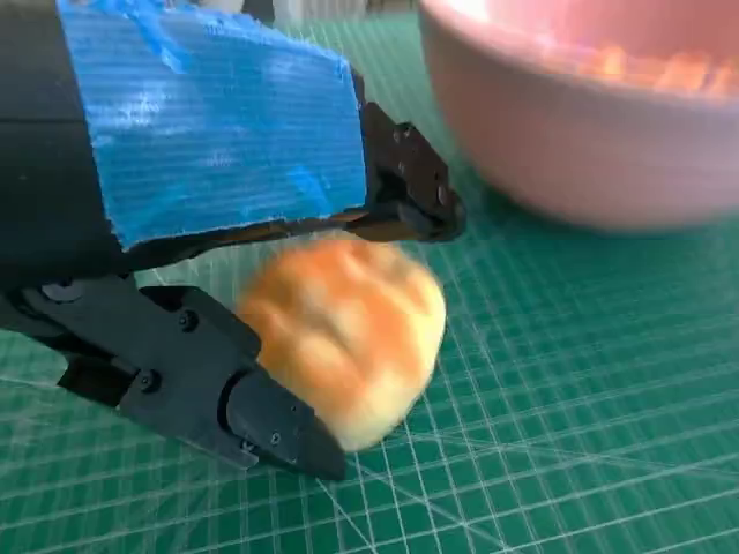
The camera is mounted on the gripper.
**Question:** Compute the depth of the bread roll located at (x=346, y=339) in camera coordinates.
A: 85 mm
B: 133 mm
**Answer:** B

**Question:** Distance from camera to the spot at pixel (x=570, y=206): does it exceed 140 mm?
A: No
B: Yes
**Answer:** B

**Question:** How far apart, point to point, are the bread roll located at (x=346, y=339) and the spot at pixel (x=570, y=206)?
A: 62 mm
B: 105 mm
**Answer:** B

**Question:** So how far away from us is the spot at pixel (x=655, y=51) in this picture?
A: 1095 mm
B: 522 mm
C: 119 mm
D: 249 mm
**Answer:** D

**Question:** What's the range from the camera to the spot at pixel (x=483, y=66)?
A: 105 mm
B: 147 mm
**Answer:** B

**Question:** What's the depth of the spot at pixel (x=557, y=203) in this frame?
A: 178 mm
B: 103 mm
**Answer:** A

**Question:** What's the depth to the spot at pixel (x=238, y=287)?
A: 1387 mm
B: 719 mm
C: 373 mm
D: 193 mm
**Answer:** D

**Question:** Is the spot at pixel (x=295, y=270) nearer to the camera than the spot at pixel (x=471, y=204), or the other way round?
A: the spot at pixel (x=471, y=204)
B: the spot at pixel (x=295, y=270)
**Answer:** B

